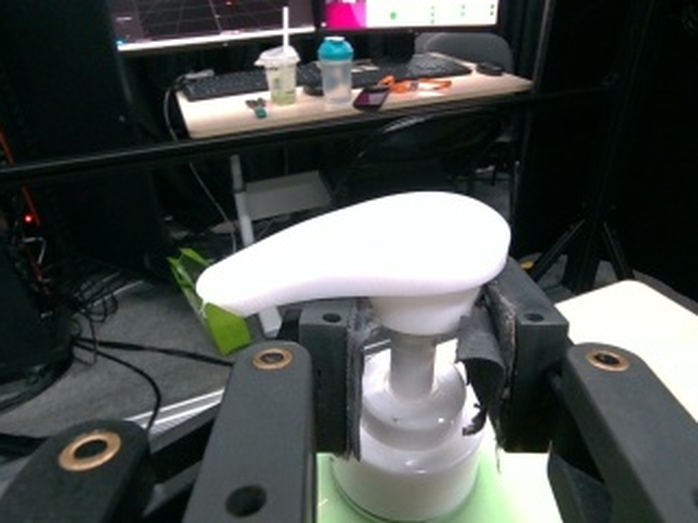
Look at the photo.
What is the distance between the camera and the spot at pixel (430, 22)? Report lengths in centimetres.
160.2 cm
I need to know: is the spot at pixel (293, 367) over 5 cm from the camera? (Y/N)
Y
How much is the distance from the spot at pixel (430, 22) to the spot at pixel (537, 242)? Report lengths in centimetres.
84.0 cm
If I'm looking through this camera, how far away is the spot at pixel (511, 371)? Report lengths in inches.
3.2 in
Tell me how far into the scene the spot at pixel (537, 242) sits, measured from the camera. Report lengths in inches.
63.2 in
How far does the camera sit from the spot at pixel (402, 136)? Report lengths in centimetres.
123.2 cm
